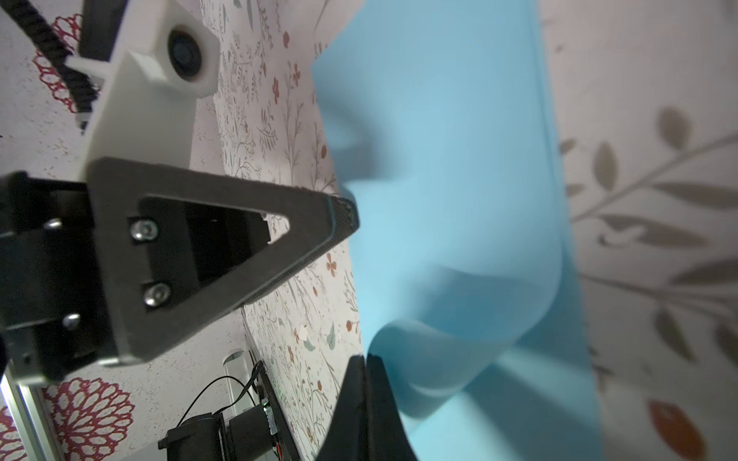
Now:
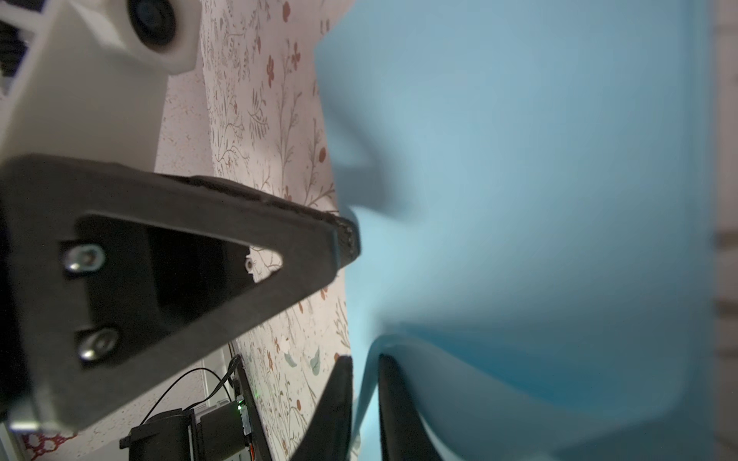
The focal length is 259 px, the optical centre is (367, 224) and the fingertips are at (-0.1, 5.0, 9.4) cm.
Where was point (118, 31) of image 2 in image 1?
[162, 68]
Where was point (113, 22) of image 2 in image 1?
[159, 62]
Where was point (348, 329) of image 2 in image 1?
[356, 296]
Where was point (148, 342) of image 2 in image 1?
[192, 292]
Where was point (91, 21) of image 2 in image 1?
[143, 63]
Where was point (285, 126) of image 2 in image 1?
[291, 135]
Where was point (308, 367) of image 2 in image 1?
[325, 344]
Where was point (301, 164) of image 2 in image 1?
[307, 164]
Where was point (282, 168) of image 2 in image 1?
[291, 172]
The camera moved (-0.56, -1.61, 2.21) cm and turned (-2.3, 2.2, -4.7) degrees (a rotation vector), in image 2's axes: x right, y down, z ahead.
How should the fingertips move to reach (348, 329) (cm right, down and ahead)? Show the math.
Same point in image 1: (356, 296)
Lens distortion: small
Without the rotation = (356, 296) rotated by (2.3, -2.2, 4.7) degrees = (341, 284)
Shift in y = 284 − 329 = -45 px
Pixels from centre = 284 − 224 = 60 px
Depth = (focal length × move down − pixels from centre × move ahead) ÷ shift = (259 × (-1.61) − 60 × 2.21) ÷ (-45) = (-416.99 − 132.6) ÷ (-45) = -549.59 ÷ (-45) = 12.2 cm
Right of the camera ≈ -0.9 cm
Down from the camera ≈ 4.7 cm
Offset = (right, down, depth) − fingertips = (-0.9, 4.7, 12.2) − (-0.1, 5.0, 9.4) = (-0.8, -0.3, 2.8) cm
If I closed now, would that point be between the fingertips? no
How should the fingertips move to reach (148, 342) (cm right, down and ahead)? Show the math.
Same point in image 1: (192, 292)
Lens distortion: small
Without the rotation = (192, 292) rotated by (2.3, -2.2, 4.7) degrees = (174, 268)
Shift in y = 268 − 342 = -74 px
Pixels from centre = 268 − 224 = 44 px
Depth = (focal length × move down − pixels from centre × move ahead) ÷ shift = (259 × (-1.61) − 44 × 2.21) ÷ (-74) = (-416.99 − 97.24) ÷ (-74) = -514.23 ÷ (-74) = 6.9 cm
Right of the camera ≈ -5.9 cm
Down from the camera ≈ 3.0 cm
Offset = (right, down, depth) − fingertips = (-5.9, 3.0, 6.9) − (-0.1, 5.0, 9.4) = (-5.8, -2.0, -2.5) cm
If I closed now, would that point be between the fingertips? no
